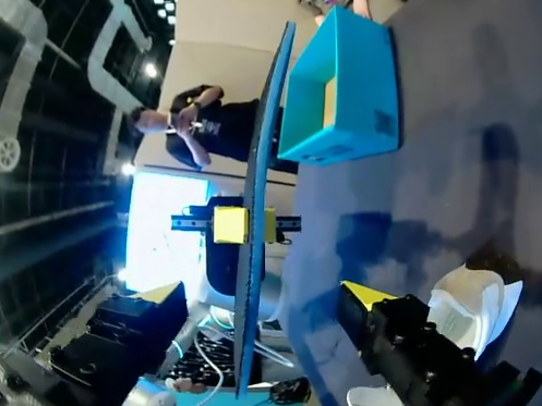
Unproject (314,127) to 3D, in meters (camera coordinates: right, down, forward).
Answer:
(0.143, -0.244, 0.711)

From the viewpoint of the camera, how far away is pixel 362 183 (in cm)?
48.2

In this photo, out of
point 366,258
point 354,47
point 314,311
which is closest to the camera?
point 354,47

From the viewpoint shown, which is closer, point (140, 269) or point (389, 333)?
point (389, 333)

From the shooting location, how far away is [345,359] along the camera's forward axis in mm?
408

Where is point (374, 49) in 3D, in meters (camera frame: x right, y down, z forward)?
(0.210, -0.305, 0.349)

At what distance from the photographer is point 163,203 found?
1.743m

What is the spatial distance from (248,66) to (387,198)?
7.311ft

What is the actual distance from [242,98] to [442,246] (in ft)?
7.084

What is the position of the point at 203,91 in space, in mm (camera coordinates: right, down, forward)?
(-453, -754, 1380)

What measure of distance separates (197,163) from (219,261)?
1409mm

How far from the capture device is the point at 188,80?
1954 mm

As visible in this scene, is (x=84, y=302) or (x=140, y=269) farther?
(x=84, y=302)

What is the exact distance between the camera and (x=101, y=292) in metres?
4.170

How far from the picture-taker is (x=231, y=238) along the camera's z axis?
0.143m

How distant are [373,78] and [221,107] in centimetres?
127.9

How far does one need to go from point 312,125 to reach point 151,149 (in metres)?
1.607

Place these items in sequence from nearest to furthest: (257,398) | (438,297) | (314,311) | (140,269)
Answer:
(438,297)
(314,311)
(140,269)
(257,398)

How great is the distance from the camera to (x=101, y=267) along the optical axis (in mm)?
4307

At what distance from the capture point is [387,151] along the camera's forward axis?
39.9 cm

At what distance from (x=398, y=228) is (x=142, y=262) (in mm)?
1918

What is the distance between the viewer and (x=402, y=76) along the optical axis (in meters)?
0.344
